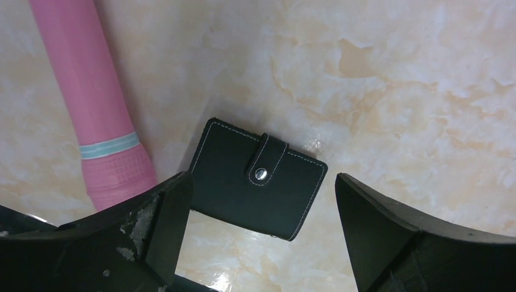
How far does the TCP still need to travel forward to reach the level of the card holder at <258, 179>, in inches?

around 1.2 in

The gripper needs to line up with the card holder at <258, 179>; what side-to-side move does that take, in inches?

left 0.1 in

